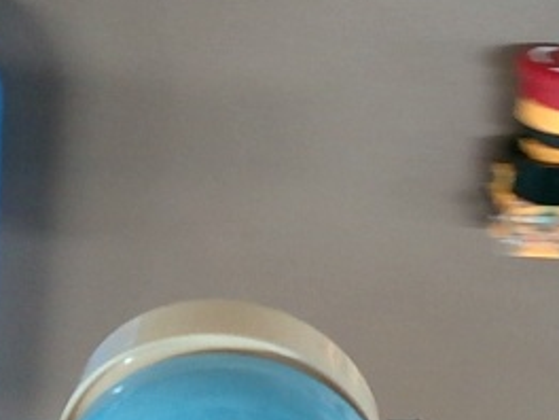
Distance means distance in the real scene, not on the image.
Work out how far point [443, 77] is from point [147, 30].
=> 11.4 cm
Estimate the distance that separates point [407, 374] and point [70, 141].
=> 18.1 cm
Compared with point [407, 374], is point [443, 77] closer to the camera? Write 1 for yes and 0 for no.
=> 1
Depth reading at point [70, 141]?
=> 32.1 cm
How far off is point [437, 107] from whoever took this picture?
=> 31.9 cm
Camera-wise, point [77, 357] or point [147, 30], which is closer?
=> Point [147, 30]
